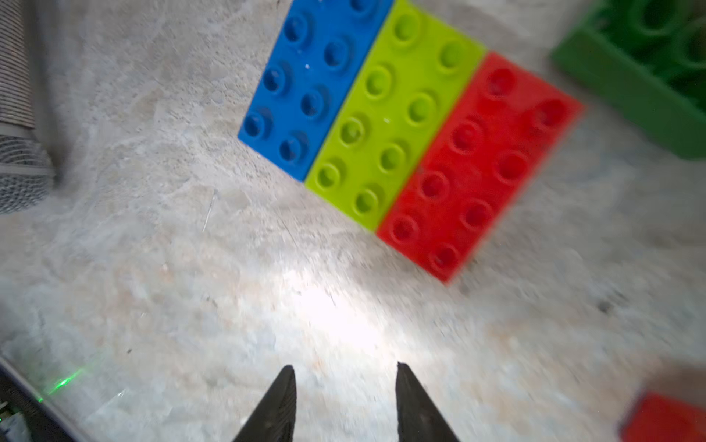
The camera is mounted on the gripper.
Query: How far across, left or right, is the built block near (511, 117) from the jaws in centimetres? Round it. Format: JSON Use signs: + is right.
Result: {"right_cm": 5}
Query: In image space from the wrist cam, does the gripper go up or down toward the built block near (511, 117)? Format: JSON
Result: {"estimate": "up"}
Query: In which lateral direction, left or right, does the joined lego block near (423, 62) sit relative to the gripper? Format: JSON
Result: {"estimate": "right"}
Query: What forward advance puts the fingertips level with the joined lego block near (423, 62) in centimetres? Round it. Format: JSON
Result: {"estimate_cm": 4}
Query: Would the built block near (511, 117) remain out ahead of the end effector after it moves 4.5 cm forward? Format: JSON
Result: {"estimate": false}
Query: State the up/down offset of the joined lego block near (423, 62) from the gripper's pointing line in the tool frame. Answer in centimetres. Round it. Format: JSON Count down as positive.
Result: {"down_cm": -10}
